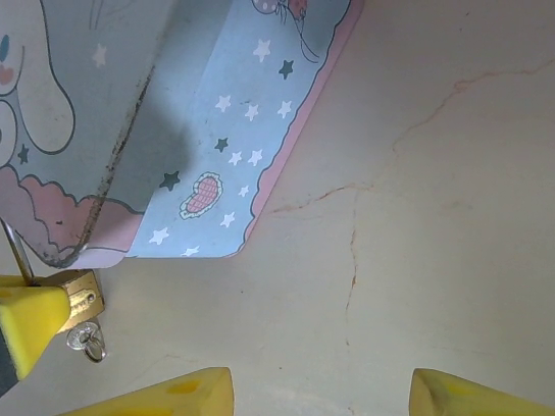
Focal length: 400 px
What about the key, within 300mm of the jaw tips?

Yes.

